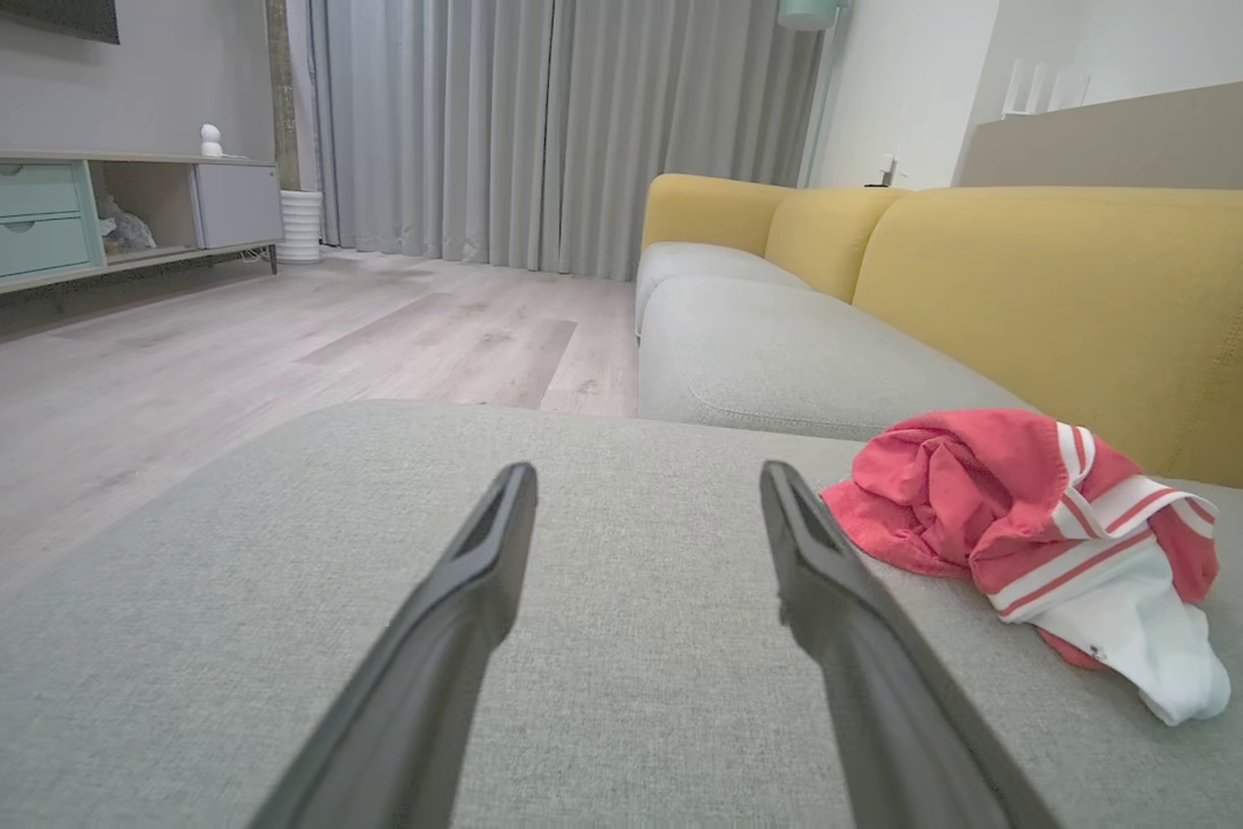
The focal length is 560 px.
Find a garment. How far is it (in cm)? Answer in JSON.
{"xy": [992, 496], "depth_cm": 29.6}
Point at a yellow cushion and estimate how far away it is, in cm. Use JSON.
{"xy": [1166, 309], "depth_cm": 68.3}
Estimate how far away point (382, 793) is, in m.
0.054
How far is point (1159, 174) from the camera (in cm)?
104.4
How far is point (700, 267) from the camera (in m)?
1.778
